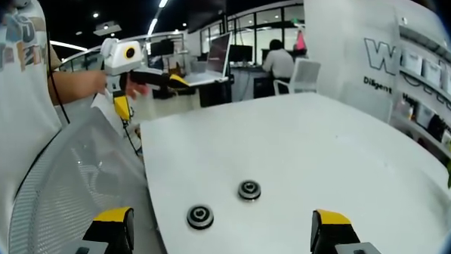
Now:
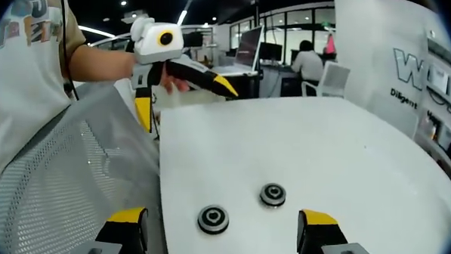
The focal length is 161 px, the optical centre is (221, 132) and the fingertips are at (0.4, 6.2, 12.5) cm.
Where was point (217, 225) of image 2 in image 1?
[204, 221]
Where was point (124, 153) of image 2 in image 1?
[110, 168]
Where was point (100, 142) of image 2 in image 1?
[83, 159]
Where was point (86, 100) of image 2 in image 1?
[75, 122]
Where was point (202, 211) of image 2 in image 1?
[190, 210]
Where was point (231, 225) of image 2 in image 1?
[216, 220]
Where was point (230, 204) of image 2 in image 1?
[212, 201]
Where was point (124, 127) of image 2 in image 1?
[109, 143]
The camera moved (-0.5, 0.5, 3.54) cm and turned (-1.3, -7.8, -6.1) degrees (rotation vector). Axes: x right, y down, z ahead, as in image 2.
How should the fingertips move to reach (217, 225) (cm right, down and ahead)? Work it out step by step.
In image 1: (204, 221)
Lens distortion: significant, but it mostly cancels in the depth
With the camera's turn undone = (204, 221) rotated by (1.3, 7.8, 6.1) degrees = (217, 214)
Parallax in y = 214 − 225 = -11 px
Pixels from centre = 214 − 132 = 82 px
Depth = (focal length × move down − pixels from centre × move ahead) / parallax = (161 × 0.5 − 82 × 3.54) / (-11) = (80.5 − 290.28) / (-11) = -209.78 / (-11) = 19.1 cm
Right of the camera ≈ -0.5 cm
Down from the camera ≈ 12.6 cm
From the fingertips = (right, down, depth) − fingertips = (-0.5, 12.6, 19.1) − (0.4, 6.2, 12.5) = (-0.9, 6.4, 6.6) cm
Between the fingers? no
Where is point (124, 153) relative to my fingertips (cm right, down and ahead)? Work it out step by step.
In image 1: (110, 168)
Lens distortion: too large to triangulate
Depth by eye ≈ 25.1 cm
Right of the camera ≈ -17.6 cm
Down from the camera ≈ 3.9 cm
From the fingertips = (right, down, depth) − fingertips = (-17.6, 3.9, 25.1) − (0.4, 6.2, 12.5) = (-18.0, -2.3, 12.6) cm
Between the fingers? no
